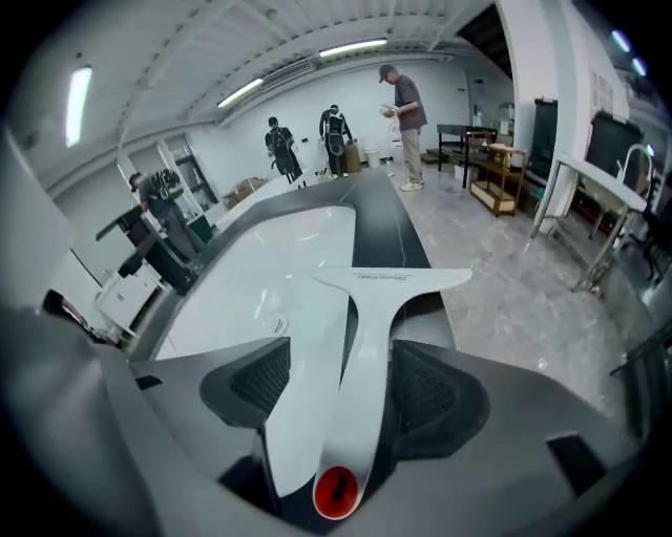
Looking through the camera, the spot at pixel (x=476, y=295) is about 79.0 cm away.
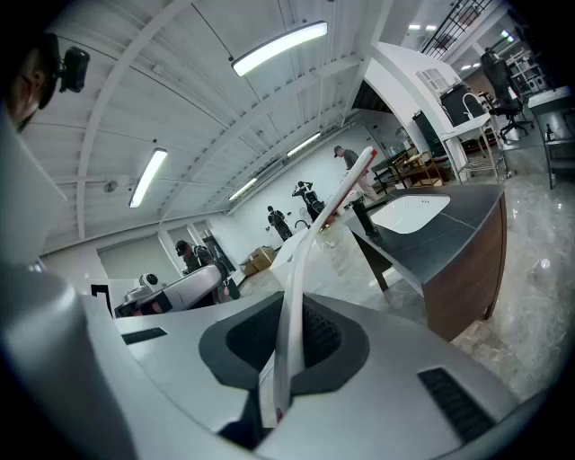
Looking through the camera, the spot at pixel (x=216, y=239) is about 458.2 cm away.
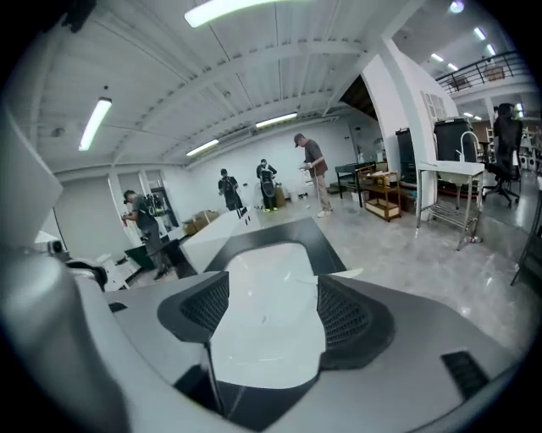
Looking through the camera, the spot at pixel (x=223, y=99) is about 201.9 cm away.
